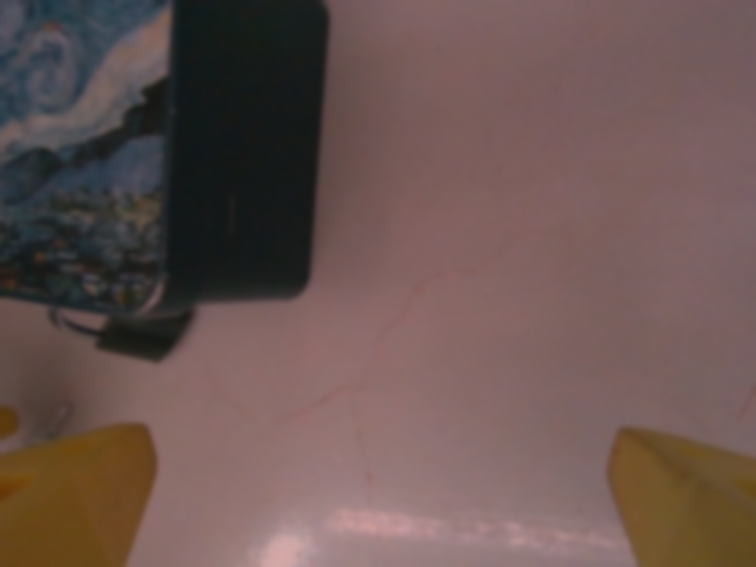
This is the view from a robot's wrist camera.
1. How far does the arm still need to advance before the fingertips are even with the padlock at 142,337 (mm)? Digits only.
100
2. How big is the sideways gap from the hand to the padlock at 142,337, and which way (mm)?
left: 105
